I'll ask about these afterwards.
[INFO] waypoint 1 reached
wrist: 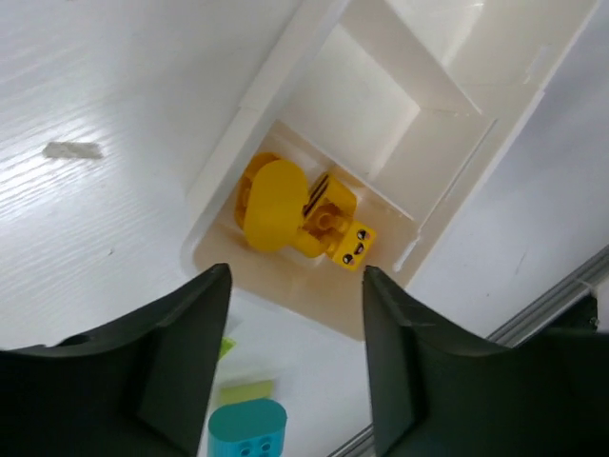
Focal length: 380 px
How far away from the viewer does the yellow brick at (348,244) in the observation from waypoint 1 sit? about 26.7 cm
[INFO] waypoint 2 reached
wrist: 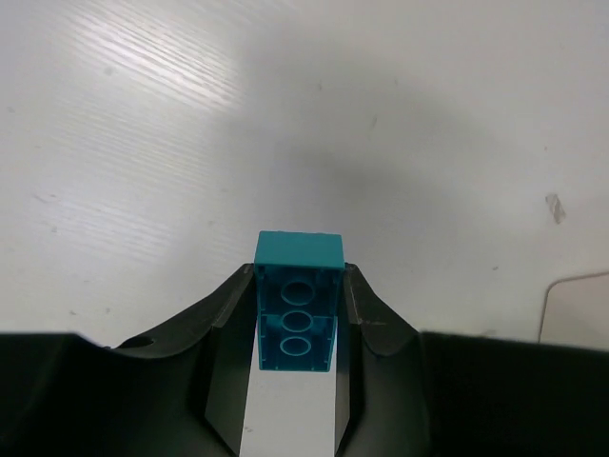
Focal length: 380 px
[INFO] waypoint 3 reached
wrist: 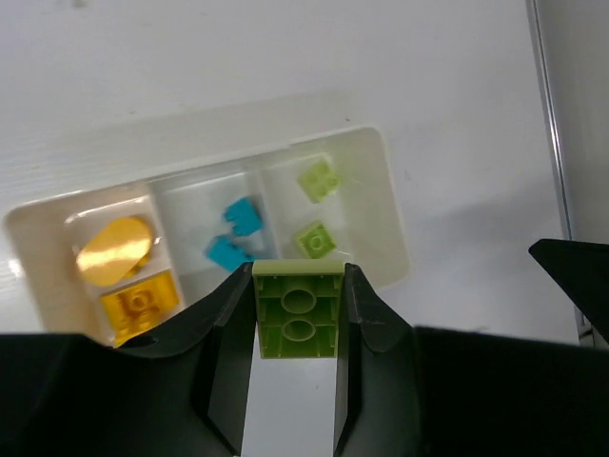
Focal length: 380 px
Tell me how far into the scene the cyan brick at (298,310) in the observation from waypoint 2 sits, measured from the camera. about 14.1 cm
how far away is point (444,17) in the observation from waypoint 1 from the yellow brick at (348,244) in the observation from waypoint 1 about 19.5 cm
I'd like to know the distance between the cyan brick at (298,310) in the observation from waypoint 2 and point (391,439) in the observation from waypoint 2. about 8.2 cm
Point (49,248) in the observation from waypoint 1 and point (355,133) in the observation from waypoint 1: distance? about 22.7 cm
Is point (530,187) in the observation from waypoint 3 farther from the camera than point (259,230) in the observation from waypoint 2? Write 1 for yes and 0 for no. 1
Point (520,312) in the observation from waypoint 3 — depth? about 49.7 cm
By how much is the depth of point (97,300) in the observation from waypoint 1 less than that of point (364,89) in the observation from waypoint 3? 15.1 cm
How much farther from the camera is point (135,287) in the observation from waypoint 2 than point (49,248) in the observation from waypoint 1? 4.8 cm
